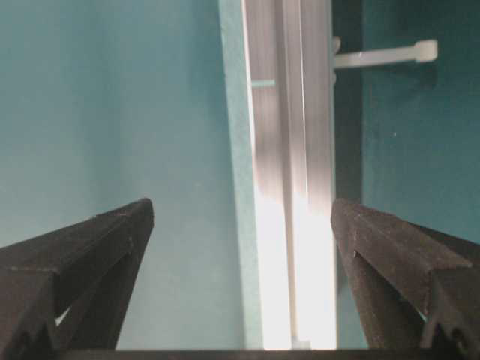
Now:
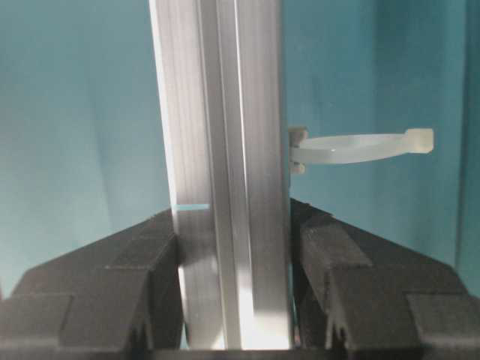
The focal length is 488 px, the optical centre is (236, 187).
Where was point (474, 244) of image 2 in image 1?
out of view
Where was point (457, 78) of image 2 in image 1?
out of view
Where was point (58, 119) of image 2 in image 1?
out of view
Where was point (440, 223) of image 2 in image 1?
out of view
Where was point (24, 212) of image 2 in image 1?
out of view
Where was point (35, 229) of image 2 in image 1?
out of view
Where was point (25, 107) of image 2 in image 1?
out of view
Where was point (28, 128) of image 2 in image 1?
out of view
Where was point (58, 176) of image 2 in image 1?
out of view
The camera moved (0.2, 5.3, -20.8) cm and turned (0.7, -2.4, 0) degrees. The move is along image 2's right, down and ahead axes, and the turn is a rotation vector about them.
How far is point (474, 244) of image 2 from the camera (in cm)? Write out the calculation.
Same point in image 1: out of view, so can't triangulate
Estimated depth ≈ 44.3 cm
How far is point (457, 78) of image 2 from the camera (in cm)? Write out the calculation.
Same point in image 1: out of view, so can't triangulate
Estimated depth ≈ 39.7 cm
